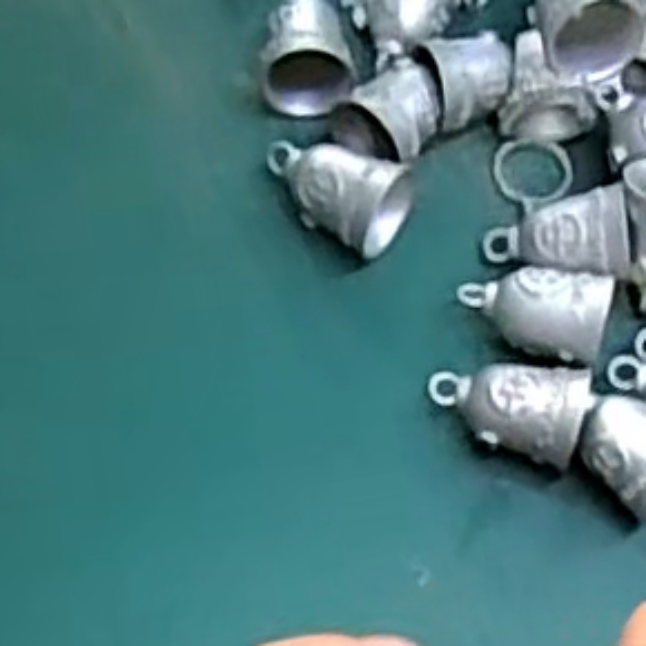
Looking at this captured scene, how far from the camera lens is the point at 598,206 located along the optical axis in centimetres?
34.0

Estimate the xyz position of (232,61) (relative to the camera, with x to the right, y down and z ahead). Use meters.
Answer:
(-0.025, -0.071, 0.382)

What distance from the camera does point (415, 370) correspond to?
0.34 m

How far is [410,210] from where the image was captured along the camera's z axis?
363 mm

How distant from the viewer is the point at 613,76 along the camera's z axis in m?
0.36

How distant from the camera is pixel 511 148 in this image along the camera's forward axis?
37.4cm

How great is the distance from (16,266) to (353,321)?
8.9 cm

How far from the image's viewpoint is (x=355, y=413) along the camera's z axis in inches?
13.43

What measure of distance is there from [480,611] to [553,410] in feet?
0.17

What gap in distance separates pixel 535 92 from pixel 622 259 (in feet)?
0.17

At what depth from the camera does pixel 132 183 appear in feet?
1.20

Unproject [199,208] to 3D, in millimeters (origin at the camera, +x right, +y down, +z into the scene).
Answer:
(-33, -30, 364)

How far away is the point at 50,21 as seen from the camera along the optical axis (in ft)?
1.26

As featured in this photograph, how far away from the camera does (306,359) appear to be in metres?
0.35

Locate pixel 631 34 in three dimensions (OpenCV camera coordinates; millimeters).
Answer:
(79, -73, 360)

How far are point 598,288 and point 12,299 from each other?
14.8 centimetres

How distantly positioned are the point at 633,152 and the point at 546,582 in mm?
112
